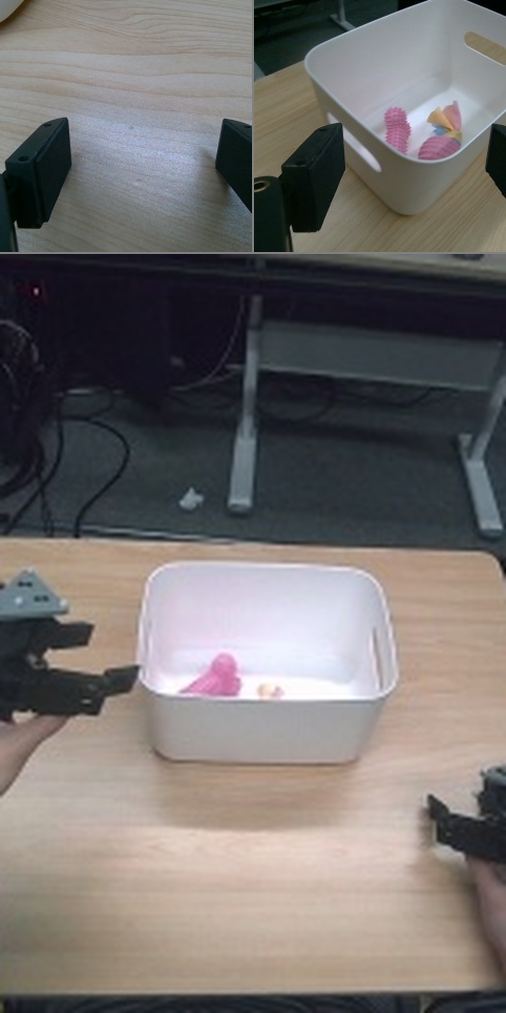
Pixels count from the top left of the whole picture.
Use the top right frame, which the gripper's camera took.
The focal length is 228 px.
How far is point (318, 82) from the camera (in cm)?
19.8
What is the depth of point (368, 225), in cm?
26.9
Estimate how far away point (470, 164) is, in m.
0.315
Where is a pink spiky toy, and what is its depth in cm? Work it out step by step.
Position in the image: (397, 128)
Edges: (387, 130), (410, 129)
Size in pixels = √((410 − 387)² + (130 − 129)²) = 23 px
Physical size ≈ 3.2 cm
Depth = focal length × physical size ÷ size in pixels = 228 × 3.2 ÷ 23 = 31.7 cm
